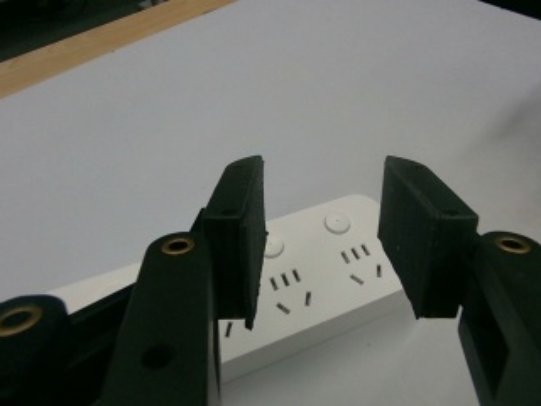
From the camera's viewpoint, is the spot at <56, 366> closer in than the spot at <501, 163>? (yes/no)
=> yes
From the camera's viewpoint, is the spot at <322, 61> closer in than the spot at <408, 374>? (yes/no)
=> no
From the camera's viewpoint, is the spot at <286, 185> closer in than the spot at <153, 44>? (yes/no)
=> yes
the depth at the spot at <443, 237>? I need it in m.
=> 0.077 m, roughly.
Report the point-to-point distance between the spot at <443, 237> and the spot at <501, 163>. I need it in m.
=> Around 0.257 m.
